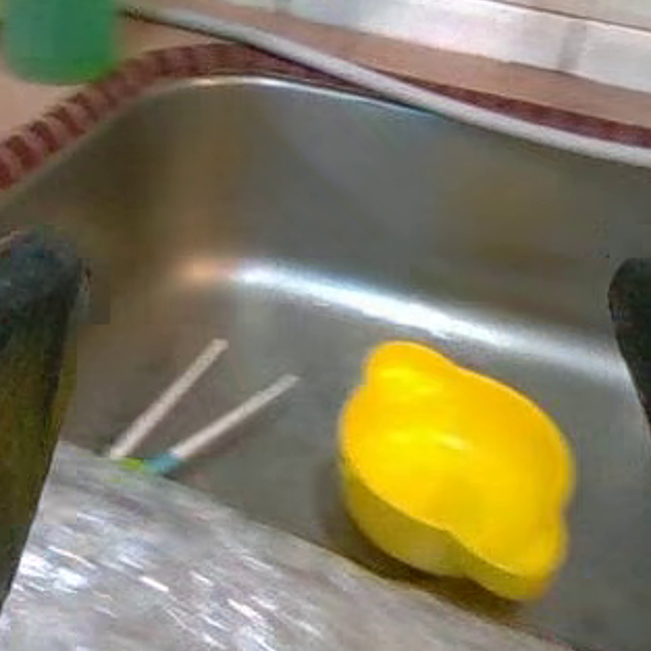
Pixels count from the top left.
viewer distance to the yellow cup: 15.5 inches.
required jaw opening for the yellow cup: 4.4 inches.
